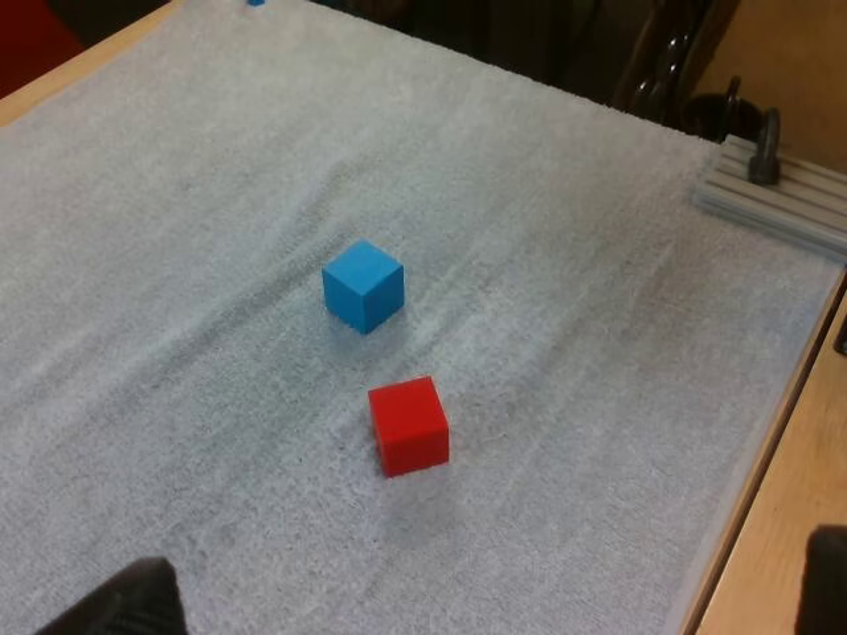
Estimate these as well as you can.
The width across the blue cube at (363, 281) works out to 0.054m.
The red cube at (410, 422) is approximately 0.039m in width.
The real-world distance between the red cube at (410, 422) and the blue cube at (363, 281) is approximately 0.115m.
